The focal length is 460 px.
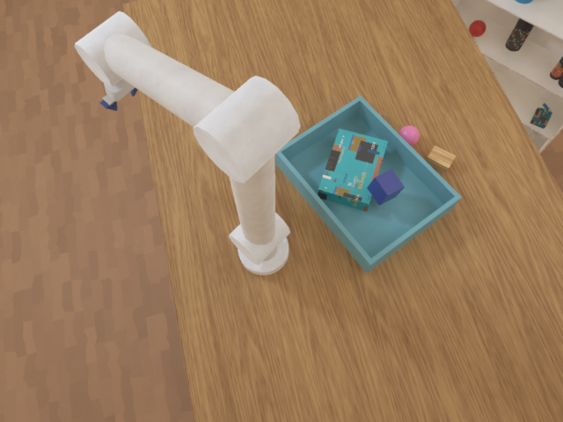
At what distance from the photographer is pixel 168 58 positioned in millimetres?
754

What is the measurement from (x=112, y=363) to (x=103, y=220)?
708 mm

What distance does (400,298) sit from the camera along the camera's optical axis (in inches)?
44.81

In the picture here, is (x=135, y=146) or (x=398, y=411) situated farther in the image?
(x=135, y=146)

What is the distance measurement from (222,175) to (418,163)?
21.38 inches

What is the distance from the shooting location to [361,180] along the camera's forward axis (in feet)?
3.98

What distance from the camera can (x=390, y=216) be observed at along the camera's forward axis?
1.22m

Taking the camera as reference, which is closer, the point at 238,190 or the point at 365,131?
the point at 238,190

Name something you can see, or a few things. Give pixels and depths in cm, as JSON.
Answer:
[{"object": "box", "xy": [352, 169], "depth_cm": 122.7}, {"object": "ball", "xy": [410, 134], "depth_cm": 126.1}, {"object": "block", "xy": [385, 187], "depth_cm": 114.5}]

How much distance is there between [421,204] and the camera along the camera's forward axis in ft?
4.04

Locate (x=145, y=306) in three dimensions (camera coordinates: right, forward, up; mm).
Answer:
(-634, 2122, -445)

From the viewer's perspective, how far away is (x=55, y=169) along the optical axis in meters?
2.44

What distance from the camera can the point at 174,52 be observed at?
4.895 ft

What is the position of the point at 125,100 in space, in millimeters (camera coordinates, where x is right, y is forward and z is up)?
(-892, 2600, 630)

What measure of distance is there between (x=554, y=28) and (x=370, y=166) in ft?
3.58

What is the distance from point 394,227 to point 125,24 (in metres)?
0.80

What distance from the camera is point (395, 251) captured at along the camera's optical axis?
1171mm

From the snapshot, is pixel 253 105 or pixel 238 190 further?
pixel 238 190
